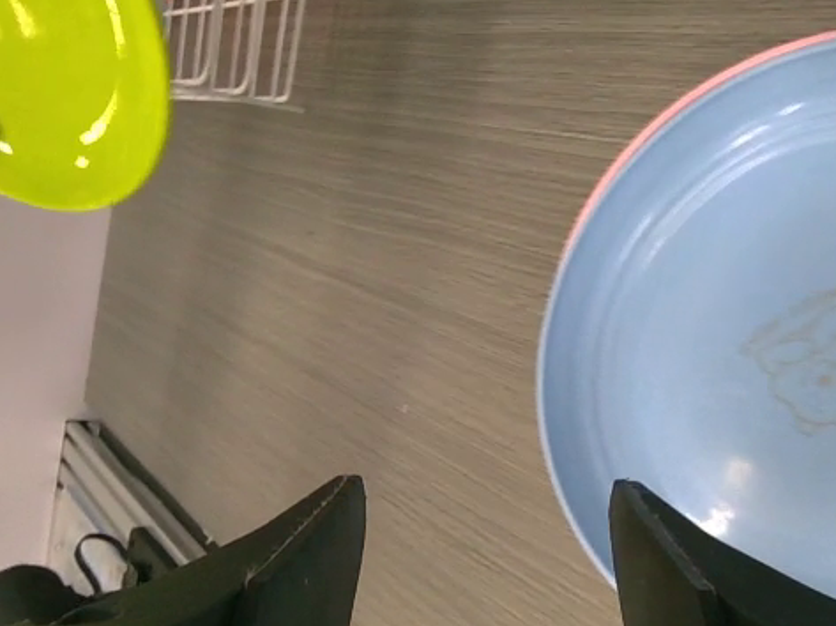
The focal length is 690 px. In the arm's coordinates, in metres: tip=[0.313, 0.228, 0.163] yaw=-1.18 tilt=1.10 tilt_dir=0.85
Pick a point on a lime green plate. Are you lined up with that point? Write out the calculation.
Lime green plate: at (60, 61)
Going straight down, the gripper lands at: (734, 471)
Offset right in the picture ≈ -0.194 m
Offset up in the picture ≈ 0.154 m
Picture right, in the arm's axes = (cos(yaw), sin(yaw)) = (cos(-1.18), sin(-1.18)) = (0.381, -0.925)
Picture up, in the arm's axes = (-sin(yaw), cos(yaw)) = (0.925, 0.381)
Move = offset right × picture right + offset up × picture up = -0.194 × (0.381, -0.925) + 0.154 × (0.925, 0.381) = (0.069, 0.238) m
New position = tip + move = (0.313, 0.228) + (0.069, 0.238) = (0.382, 0.466) m
Length of the move = √(0.069² + 0.238²) = 0.248 m
Lined up (within 0.02 m)? 0.248 ≥ 0.02, so no
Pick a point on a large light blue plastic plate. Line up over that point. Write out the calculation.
Large light blue plastic plate: at (803, 328)
Going straight down, the gripper lands at: (734, 471)
Offset right in the picture ≈ 0.026 m
Offset up in the picture ≈ 0.049 m
Picture right, in the arm's axes = (cos(yaw), sin(yaw)) = (cos(-1.18), sin(-1.18)) = (0.381, -0.925)
Picture up, in the arm's axes = (-sin(yaw), cos(yaw)) = (0.925, 0.381)
Move = offset right × picture right + offset up × picture up = 0.026 × (0.381, -0.925) + 0.049 × (0.925, 0.381) = (0.055, -0.005) m
New position = tip + move = (0.313, 0.228) + (0.055, -0.005) = (0.368, 0.223) m
Length of the move = √(0.055² + (-0.005)²) = 0.055 m
Lined up before moving (within 0.02 m)? 0.055 ≥ 0.02, so no
